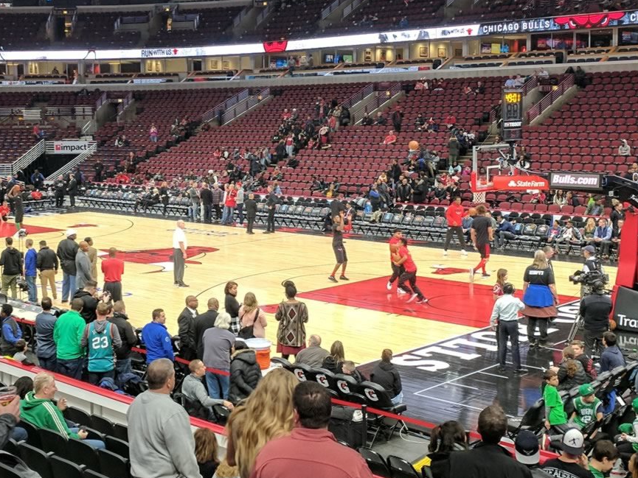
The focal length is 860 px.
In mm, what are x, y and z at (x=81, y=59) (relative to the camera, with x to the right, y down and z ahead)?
(-12872, -9758, 45089)

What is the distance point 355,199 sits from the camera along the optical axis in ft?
96.0

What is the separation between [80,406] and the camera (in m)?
9.06

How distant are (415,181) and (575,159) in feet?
16.9

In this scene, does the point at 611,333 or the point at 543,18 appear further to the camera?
the point at 543,18

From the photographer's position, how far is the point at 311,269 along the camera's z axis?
67.0 ft

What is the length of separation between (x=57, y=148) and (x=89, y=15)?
11.1 metres

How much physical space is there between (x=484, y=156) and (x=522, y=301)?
56.9ft

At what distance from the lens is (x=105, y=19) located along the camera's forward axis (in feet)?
160

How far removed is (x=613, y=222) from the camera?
20.8 metres

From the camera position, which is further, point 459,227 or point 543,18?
point 543,18

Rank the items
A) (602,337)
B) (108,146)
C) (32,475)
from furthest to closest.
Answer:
(108,146), (602,337), (32,475)

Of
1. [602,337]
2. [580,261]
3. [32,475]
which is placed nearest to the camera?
[32,475]

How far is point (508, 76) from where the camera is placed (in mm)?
35259

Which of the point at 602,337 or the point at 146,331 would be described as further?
the point at 602,337

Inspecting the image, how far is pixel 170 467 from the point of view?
4827 millimetres

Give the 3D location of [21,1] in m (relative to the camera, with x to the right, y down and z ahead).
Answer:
(-17.51, -13.97, 48.38)

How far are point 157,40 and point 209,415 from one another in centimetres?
4037

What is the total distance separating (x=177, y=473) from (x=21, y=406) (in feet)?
7.59

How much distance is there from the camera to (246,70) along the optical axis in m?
44.9

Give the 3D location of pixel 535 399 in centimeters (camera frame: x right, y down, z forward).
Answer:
(270, 202, 1137)

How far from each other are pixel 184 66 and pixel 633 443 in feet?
139

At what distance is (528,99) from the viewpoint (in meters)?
33.3
